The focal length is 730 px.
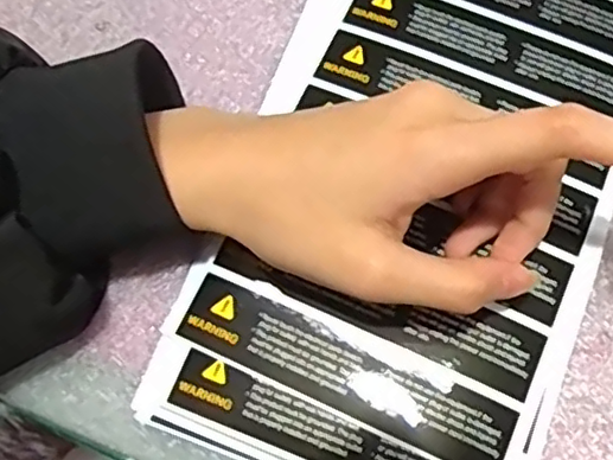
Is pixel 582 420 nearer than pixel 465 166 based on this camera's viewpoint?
No

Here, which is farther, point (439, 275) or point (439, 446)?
point (439, 446)

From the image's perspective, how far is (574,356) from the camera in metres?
0.25

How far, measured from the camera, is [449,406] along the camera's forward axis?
9.70 inches

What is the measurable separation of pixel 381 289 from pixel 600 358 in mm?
92

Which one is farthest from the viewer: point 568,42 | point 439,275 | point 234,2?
point 234,2

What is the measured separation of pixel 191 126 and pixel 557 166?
12.2 cm

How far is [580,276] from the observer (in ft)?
0.84

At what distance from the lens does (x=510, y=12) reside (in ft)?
0.95

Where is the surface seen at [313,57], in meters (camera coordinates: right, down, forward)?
(0.003, -0.070, 0.293)

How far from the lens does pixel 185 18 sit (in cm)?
31.2

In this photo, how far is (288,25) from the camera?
0.31 m

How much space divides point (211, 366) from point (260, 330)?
2.1cm

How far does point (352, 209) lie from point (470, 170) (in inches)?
1.44

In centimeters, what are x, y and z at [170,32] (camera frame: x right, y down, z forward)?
(-5.7, -8.4, 30.9)

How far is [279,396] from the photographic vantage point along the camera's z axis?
9.95 inches

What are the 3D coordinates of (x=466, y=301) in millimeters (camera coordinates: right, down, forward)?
(49, 22, 221)

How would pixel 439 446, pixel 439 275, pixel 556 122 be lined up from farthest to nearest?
pixel 439 446 → pixel 439 275 → pixel 556 122

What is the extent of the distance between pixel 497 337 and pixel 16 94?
0.590ft

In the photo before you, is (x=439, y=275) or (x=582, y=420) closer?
(x=439, y=275)

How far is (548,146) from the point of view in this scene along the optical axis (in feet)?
0.65

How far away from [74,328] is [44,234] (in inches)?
1.57

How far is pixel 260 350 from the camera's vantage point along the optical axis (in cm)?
25.7
